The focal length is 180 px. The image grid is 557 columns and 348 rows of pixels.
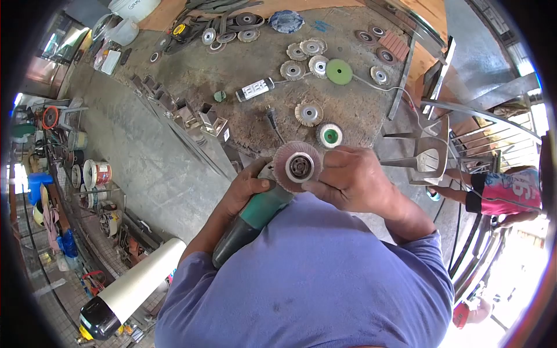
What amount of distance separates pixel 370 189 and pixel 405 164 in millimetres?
1119

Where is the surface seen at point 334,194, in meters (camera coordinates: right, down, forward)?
(0.068, 0.022, 0.226)

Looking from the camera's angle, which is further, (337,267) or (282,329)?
(337,267)

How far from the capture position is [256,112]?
1.844 feet

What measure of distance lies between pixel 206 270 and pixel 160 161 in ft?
4.762

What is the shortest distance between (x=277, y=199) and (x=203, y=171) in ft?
3.962

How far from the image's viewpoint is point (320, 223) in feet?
0.921

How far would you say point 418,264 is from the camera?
19.3 cm

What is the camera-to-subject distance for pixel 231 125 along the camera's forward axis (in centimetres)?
56.6

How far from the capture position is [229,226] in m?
0.326

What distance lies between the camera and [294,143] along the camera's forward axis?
28.1 centimetres

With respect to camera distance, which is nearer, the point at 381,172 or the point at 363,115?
the point at 381,172

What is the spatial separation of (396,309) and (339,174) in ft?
0.608

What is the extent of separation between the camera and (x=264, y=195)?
29.5 cm

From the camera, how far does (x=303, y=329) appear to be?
12.3 centimetres

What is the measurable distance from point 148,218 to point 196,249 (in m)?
1.565

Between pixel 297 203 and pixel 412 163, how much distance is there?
109.0 cm

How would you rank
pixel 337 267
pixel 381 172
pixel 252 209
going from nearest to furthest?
pixel 337 267 < pixel 381 172 < pixel 252 209

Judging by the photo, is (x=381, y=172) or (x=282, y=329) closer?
(x=282, y=329)

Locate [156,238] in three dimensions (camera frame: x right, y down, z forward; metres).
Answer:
(-1.215, 0.594, 1.336)

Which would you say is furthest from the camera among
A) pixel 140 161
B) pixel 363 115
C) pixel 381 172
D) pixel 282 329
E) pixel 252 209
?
pixel 140 161

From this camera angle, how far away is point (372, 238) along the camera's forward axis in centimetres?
24.1

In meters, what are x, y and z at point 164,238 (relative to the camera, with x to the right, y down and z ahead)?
(-1.157, 0.604, 1.396)
